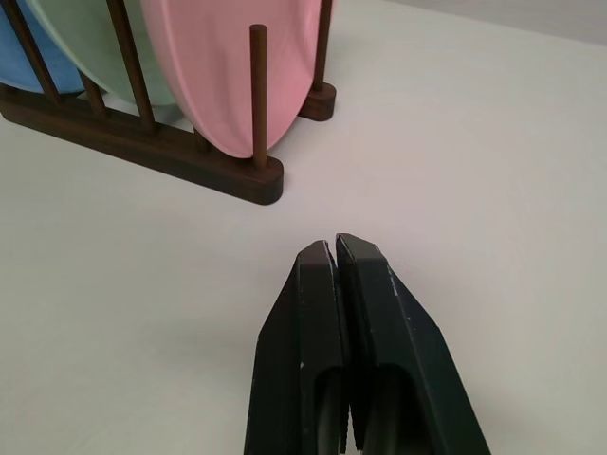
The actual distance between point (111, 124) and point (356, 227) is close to 6.7in.
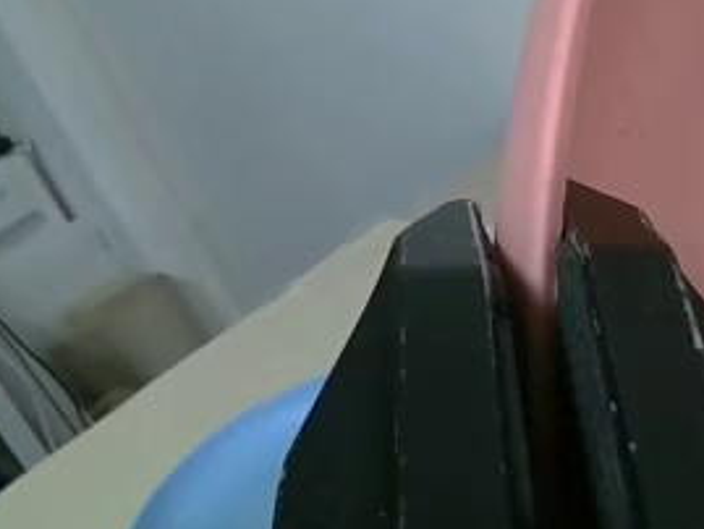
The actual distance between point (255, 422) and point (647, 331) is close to 23.8in.
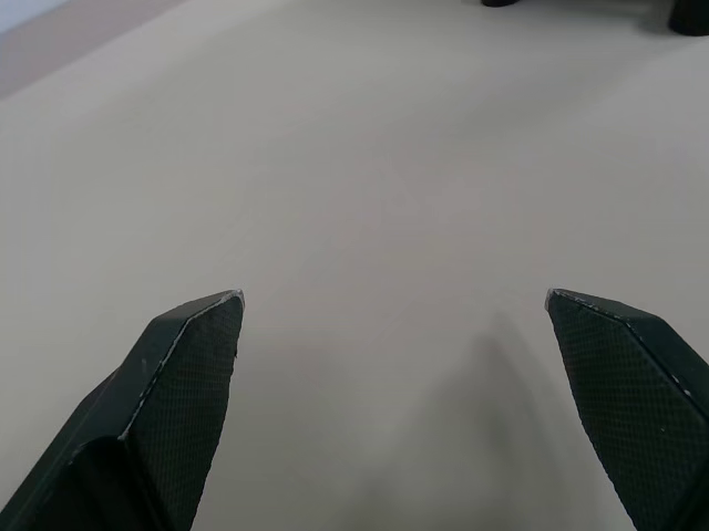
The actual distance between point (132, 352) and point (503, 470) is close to 3.1in.
